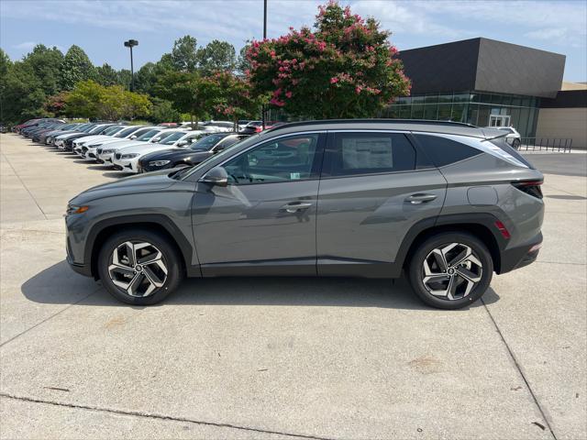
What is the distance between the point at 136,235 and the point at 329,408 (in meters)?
2.33

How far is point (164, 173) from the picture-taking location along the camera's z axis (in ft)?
14.9

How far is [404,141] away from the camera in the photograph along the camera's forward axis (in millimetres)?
3947

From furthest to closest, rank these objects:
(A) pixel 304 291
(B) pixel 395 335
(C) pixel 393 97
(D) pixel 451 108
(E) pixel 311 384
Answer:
1. (D) pixel 451 108
2. (C) pixel 393 97
3. (A) pixel 304 291
4. (B) pixel 395 335
5. (E) pixel 311 384

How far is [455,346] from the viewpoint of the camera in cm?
334

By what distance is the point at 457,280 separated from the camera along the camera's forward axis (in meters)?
3.92

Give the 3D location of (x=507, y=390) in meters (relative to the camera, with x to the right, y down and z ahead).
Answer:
(1.41, 1.12, 2.81)

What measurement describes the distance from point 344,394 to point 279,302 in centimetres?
145

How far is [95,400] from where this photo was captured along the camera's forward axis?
2.72 metres

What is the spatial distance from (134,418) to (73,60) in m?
90.5

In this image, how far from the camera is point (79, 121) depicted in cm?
4747

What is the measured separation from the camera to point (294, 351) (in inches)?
128

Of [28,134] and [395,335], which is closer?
[395,335]

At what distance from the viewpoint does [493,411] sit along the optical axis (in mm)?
2617

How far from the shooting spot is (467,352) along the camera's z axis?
3.26 metres

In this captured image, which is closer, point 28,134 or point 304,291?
point 304,291

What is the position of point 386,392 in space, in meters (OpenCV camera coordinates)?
(0.61, 1.13, 2.78)

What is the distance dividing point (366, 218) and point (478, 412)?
1.73 metres

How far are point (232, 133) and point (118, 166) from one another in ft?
13.1

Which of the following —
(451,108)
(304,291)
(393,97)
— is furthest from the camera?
(451,108)

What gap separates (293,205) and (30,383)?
7.65ft

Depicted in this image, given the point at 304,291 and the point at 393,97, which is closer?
the point at 304,291

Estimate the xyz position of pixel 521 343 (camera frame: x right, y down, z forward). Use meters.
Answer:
(1.81, 0.98, 3.39)
